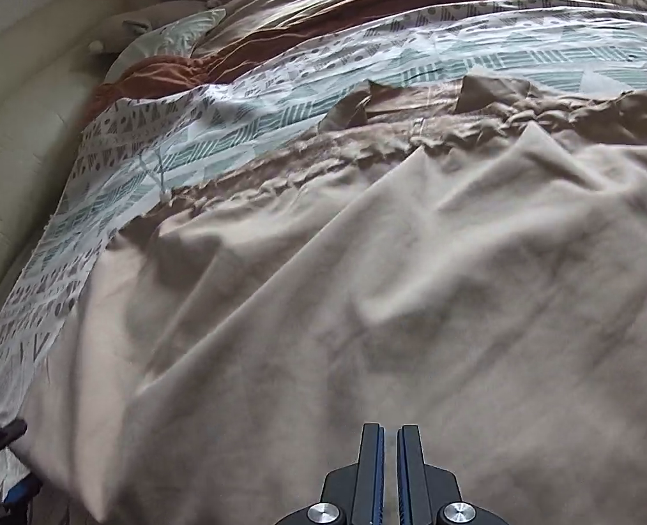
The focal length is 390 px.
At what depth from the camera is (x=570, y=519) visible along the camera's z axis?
0.320ft

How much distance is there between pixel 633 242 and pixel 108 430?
0.32m

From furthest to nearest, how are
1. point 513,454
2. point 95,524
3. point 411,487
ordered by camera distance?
point 95,524 > point 513,454 > point 411,487

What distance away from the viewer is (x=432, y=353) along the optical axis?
16.7 cm

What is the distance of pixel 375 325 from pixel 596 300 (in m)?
0.10

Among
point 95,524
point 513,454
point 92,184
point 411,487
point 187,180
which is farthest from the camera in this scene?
point 92,184

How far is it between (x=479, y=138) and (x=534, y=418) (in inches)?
8.03

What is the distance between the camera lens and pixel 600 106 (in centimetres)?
23.8

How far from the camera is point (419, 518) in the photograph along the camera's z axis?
2.80 inches

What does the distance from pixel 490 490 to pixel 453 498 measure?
0.182ft

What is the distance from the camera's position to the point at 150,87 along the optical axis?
87.2 centimetres

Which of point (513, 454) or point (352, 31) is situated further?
point (352, 31)

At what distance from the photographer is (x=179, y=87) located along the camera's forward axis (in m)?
0.89

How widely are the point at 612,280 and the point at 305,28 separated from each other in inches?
35.09

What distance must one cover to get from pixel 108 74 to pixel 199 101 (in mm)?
480

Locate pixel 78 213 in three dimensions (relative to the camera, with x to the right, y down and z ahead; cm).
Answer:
(-53.7, -13.2, 76.9)

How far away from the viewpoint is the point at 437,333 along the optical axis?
6.74 inches

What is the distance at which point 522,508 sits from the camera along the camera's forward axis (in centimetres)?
10.8

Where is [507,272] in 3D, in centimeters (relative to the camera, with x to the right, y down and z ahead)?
(8.5, 0.3, 17.5)

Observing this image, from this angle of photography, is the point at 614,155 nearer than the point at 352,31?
Yes

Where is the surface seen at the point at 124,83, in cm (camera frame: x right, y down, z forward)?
(-52.3, -48.0, 88.4)

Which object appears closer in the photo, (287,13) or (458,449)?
(458,449)

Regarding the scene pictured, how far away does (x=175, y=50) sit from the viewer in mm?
953
